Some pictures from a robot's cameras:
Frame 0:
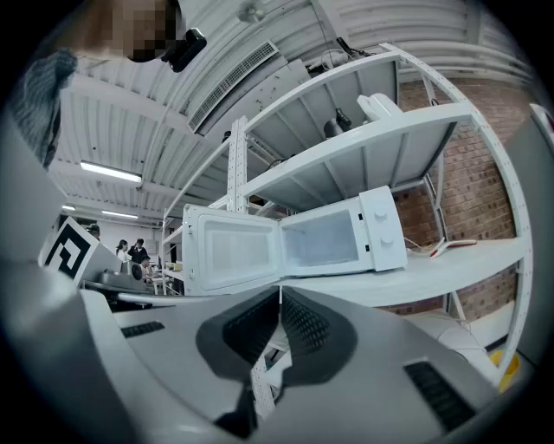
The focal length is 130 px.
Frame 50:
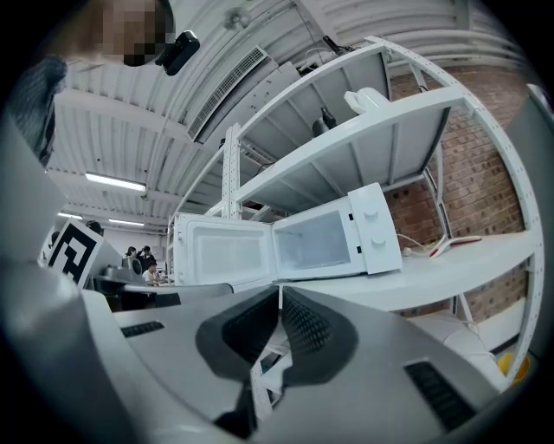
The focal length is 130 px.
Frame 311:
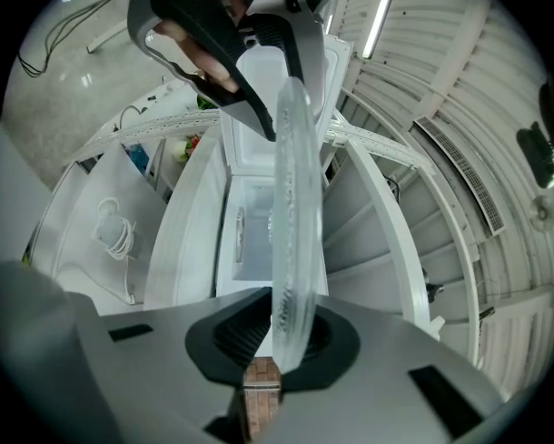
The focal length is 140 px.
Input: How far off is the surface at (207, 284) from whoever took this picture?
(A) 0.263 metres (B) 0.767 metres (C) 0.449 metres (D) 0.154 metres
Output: (A) 0.263 metres
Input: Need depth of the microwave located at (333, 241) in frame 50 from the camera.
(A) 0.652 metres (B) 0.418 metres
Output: (A) 0.652 metres
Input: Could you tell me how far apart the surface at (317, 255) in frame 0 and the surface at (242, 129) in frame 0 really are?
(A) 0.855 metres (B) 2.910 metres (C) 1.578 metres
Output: (A) 0.855 metres
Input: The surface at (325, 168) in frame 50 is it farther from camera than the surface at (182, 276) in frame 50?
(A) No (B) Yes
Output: (B) Yes
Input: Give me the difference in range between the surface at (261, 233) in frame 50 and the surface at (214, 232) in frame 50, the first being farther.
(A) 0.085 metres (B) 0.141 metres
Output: (B) 0.141 metres
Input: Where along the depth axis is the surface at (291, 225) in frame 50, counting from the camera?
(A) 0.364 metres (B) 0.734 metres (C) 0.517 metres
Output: (C) 0.517 metres
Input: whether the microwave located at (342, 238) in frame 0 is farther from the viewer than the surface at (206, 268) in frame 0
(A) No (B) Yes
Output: (B) Yes
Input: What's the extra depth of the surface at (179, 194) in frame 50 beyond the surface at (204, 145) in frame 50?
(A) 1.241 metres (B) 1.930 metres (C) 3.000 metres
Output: (A) 1.241 metres
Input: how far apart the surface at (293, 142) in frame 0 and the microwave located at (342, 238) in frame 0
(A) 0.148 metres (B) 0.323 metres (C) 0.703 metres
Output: (C) 0.703 metres
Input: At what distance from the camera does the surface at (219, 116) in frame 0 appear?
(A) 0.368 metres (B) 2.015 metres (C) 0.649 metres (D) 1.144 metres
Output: (D) 1.144 metres
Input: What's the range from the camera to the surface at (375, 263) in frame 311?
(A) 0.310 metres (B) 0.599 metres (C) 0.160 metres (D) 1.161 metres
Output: (A) 0.310 metres
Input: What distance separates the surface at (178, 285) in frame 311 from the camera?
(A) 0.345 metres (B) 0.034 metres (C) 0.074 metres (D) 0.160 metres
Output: (D) 0.160 metres
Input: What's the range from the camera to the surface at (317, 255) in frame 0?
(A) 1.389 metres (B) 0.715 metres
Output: (B) 0.715 metres
